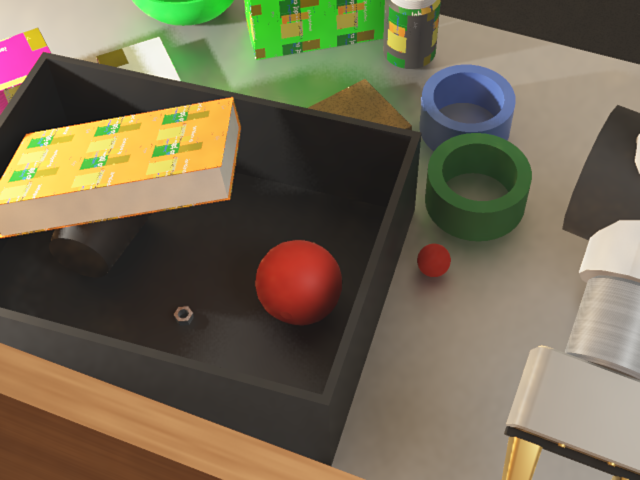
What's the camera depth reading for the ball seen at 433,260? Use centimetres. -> 98.5
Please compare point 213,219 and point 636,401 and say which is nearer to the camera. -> point 636,401
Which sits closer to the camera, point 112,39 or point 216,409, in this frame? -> point 216,409
